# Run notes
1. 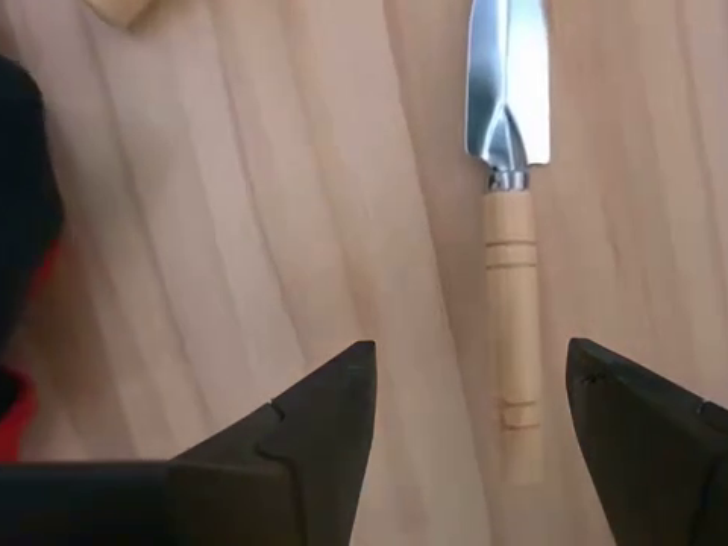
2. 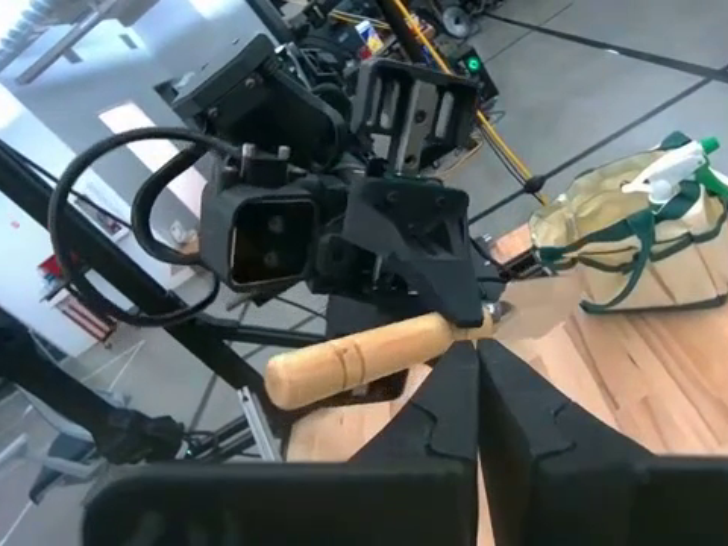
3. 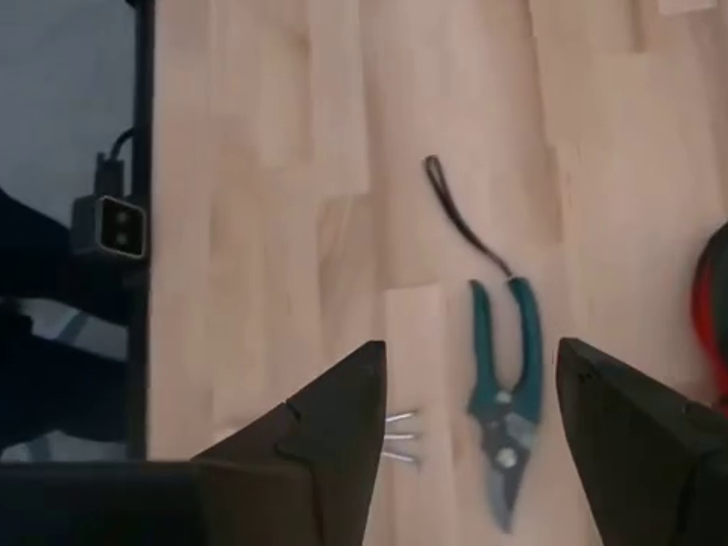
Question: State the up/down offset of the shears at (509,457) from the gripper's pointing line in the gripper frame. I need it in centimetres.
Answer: Down by 16.9 centimetres.

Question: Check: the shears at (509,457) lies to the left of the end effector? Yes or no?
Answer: No.

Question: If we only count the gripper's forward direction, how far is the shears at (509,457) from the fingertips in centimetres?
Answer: 16.3 centimetres.

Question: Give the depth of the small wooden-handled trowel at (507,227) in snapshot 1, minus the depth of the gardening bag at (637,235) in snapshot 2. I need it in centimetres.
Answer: -33.0 centimetres.

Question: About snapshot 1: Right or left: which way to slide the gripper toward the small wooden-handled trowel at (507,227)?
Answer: Right.

